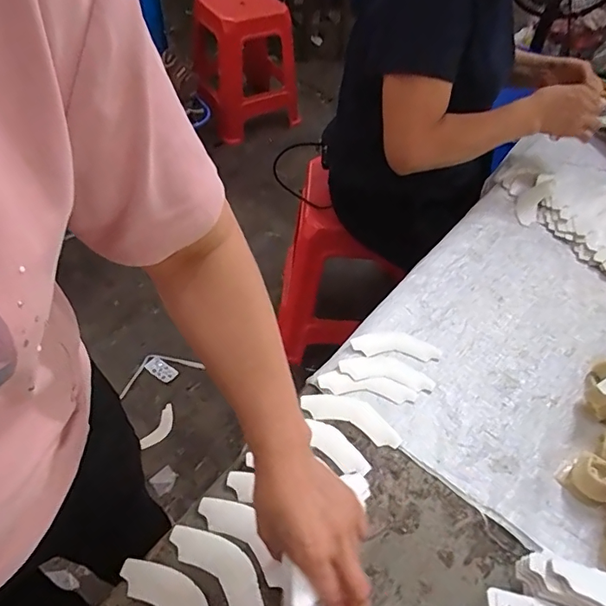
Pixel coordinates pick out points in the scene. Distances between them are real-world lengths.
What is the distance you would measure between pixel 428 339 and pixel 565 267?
0.975 ft

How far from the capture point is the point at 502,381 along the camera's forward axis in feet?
1.996

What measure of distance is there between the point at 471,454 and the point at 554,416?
12.1cm

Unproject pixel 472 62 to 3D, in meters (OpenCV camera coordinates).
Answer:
(0.254, -0.360, 0.728)

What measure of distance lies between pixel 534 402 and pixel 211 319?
437mm

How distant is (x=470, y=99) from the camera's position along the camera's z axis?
733 millimetres

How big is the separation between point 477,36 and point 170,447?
1082mm

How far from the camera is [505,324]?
0.671 m

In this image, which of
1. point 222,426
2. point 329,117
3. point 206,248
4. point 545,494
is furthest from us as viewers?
point 329,117

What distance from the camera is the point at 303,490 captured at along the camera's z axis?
0.372m

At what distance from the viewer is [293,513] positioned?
1.194 ft

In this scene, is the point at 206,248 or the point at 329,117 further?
the point at 329,117

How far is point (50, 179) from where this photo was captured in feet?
0.687

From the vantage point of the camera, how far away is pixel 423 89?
70.2 cm

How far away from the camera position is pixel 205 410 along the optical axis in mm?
1301

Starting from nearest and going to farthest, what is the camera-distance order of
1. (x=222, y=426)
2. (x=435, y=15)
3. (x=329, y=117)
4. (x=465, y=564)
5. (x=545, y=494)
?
(x=465, y=564), (x=545, y=494), (x=435, y=15), (x=222, y=426), (x=329, y=117)

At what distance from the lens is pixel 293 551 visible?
364 millimetres

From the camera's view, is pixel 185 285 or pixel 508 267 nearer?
pixel 185 285

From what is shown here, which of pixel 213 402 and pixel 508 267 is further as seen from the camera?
pixel 213 402

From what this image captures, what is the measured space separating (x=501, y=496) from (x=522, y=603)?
0.402 feet

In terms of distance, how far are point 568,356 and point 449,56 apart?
17.82 inches

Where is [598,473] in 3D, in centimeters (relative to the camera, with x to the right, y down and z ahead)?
(30.4, 17.5, 49.9)

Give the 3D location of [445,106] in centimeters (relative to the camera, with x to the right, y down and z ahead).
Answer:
(21.1, -29.1, 72.0)
